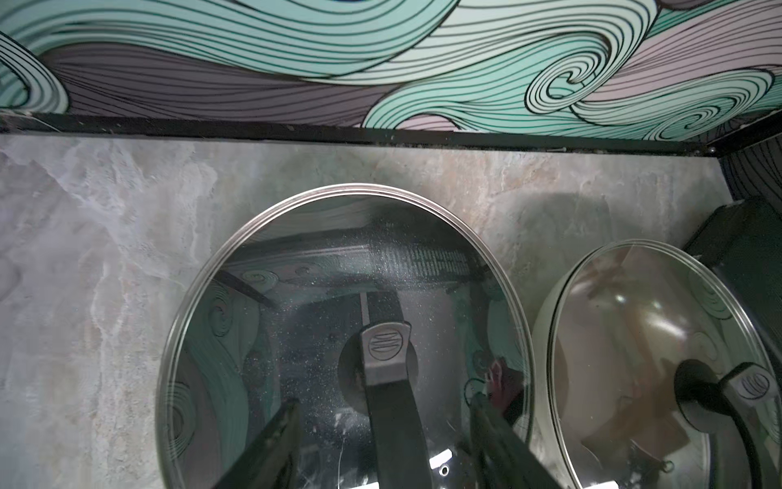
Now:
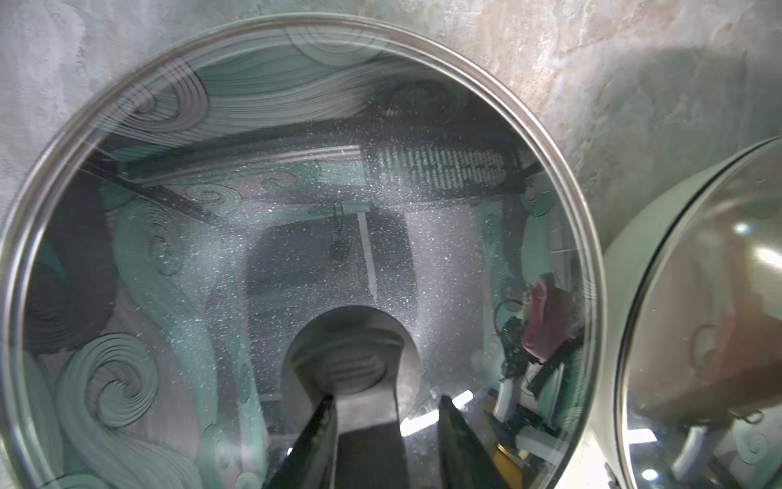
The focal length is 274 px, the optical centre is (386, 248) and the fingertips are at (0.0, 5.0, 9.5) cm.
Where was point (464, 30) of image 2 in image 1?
[433, 182]
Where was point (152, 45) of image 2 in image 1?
[252, 186]
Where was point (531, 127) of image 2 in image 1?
[471, 234]
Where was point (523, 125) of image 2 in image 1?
[469, 236]
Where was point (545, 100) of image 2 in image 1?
[486, 220]
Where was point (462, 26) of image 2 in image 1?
[432, 180]
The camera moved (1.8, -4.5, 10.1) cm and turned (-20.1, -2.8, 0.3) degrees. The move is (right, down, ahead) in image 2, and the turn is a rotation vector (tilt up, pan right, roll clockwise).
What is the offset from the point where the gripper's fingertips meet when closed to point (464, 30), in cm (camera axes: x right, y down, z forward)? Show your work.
Match in image 1: (433, 182)
Lens distortion: small, but non-square pixels can throw off triangulation
Depth by eye ~ 22.0 cm
Right of the camera ~ 6.3 cm
Down from the camera ~ -16.5 cm
Offset = (right, down, depth) - fingertips = (6.3, -16.5, 22.0) - (0.0, 5.0, 9.5) = (6.3, -21.5, 12.5) cm
Is that point where the fingertips would close? no
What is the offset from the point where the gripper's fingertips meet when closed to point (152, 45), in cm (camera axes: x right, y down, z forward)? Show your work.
Match in image 1: (252, 186)
Lens distortion: small
Corrected for the turn = (252, 186) rotated by (20.1, 2.8, -0.3) degrees = (248, 75)
Disparity in x = 248 - 152 = 96 px
Pixels from centre = 248 - 386 = -138 px
Depth = (focal length * move right - pixels from centre * move ahead) / disparity = (274 * 1.8 - (-138) * 10.1) / 96 = (493.2 - (-1393.8)) / 96 = 1887 / 96 = 19.7 cm
Right of the camera ~ -16.9 cm
Down from the camera ~ -13.8 cm
Offset = (right, down, depth) - fingertips = (-16.9, -13.8, 19.7) - (0.0, 5.0, 9.5) = (-16.9, -18.8, 10.2) cm
Is that point where the fingertips would close? no
